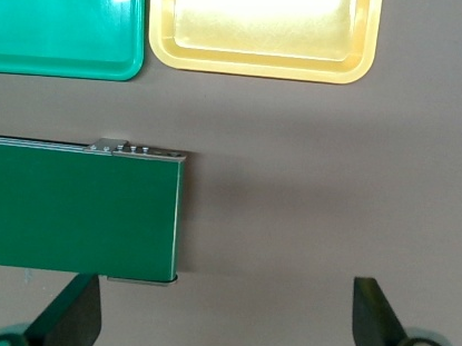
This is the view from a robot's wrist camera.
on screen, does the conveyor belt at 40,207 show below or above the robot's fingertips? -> above
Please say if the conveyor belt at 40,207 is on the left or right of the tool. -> left
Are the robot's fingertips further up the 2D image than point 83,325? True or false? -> true
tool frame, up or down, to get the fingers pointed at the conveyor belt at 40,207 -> down
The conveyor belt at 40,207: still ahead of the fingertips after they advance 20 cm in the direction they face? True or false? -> true
